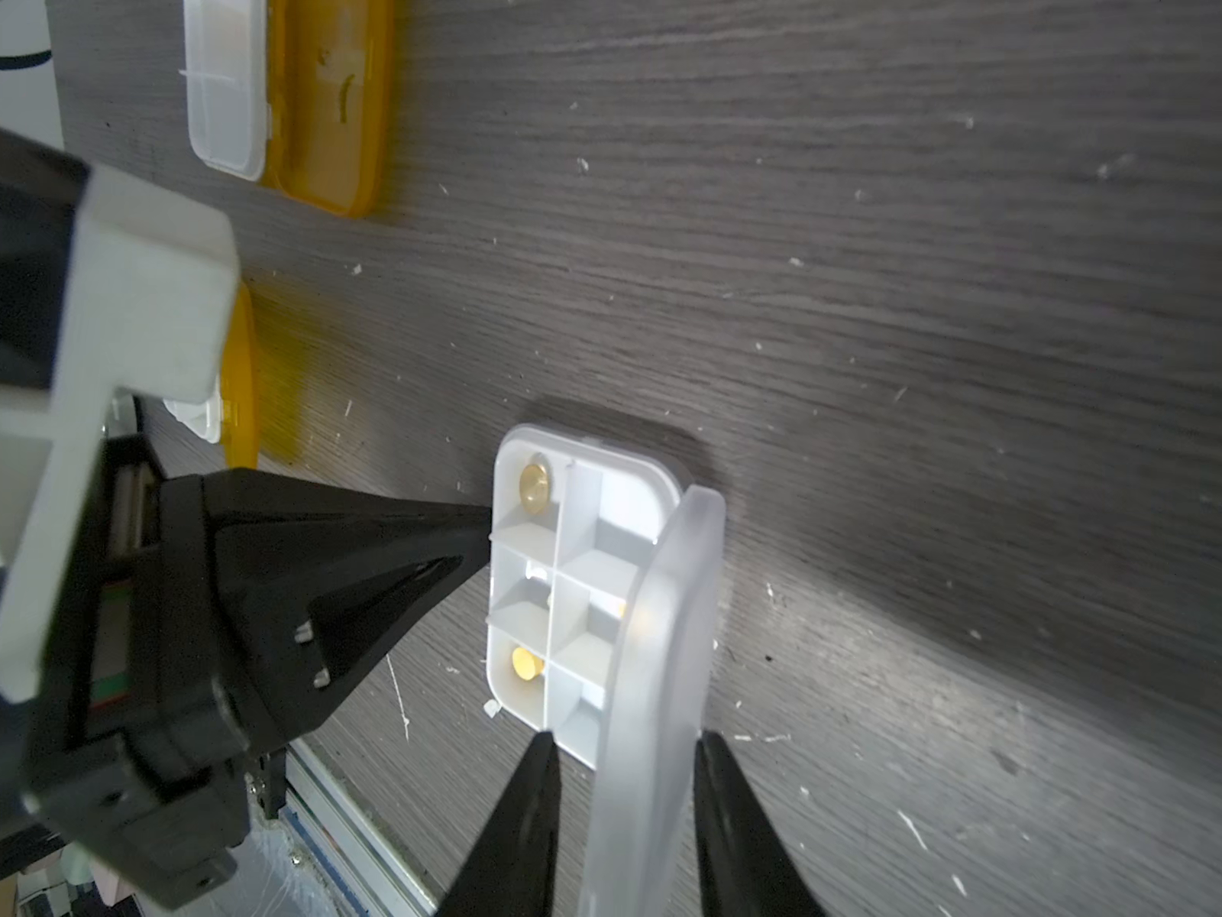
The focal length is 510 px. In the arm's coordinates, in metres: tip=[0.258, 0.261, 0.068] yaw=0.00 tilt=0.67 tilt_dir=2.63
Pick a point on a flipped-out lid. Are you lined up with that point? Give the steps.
Flipped-out lid: at (624, 800)
Where the gripper would land if it went straight down: (644, 754)
Gap right in the picture ≈ 0.001 m
Gap up in the picture ≈ -0.004 m
Picture right, in the arm's axes = (cos(yaw), sin(yaw)) = (cos(0.00), sin(0.00)) = (1.000, 0.000)
Picture up, in the arm's axes = (-sin(yaw), cos(yaw)) = (0.000, 1.000)
Move = gap right × picture right + gap up × picture up = 0.001 × (1.000, 0.000) + (-0.004) × (0.000, 1.000) = (0.001, -0.004) m
Goal = tip + move = (0.258, 0.261) + (0.001, -0.004) = (0.259, 0.257) m
Length of the move = √(0.001² + (-0.004)²) = 0.004 m
Lined up (within 0.02 m)? 0.004 < 0.02, so yes
